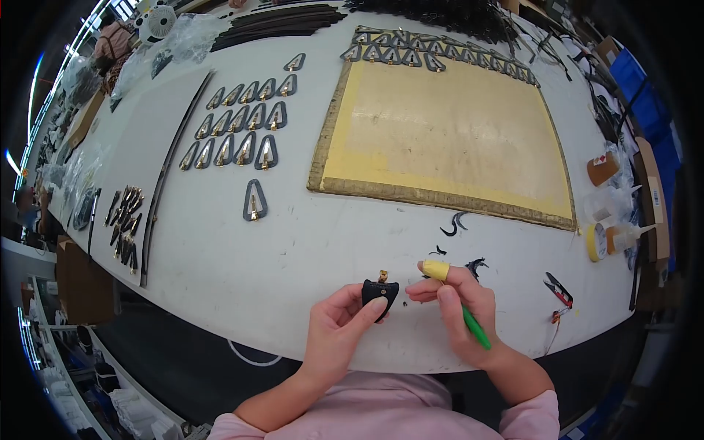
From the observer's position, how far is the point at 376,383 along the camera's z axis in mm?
310

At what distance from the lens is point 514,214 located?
28.6 centimetres

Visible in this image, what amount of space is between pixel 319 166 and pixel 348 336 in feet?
0.757

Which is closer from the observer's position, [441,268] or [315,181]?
[441,268]

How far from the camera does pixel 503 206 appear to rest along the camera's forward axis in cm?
28.9

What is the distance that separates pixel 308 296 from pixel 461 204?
0.825ft

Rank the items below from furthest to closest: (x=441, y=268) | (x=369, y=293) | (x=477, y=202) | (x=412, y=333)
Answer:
(x=477, y=202) > (x=412, y=333) > (x=369, y=293) > (x=441, y=268)

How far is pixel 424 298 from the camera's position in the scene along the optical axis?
237 millimetres

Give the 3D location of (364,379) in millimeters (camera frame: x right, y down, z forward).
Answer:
(32, 269, 315)

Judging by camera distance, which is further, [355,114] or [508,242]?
[355,114]

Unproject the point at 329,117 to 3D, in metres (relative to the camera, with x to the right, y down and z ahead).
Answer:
(-0.028, -0.170, 0.343)

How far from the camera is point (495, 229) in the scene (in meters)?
0.290

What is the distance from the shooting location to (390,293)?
0.763 ft

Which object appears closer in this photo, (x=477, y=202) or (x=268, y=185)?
(x=477, y=202)

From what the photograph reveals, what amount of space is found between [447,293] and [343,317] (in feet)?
0.406

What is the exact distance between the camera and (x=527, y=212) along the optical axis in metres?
0.284

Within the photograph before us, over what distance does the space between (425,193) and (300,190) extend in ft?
0.598

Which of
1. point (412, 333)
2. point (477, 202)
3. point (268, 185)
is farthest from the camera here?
point (268, 185)

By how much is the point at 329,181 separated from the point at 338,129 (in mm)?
92

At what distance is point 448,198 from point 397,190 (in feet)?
0.251

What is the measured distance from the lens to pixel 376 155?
32.3 cm

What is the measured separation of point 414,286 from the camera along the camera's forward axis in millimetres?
237

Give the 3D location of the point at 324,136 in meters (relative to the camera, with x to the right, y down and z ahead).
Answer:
(-0.034, -0.132, 0.335)
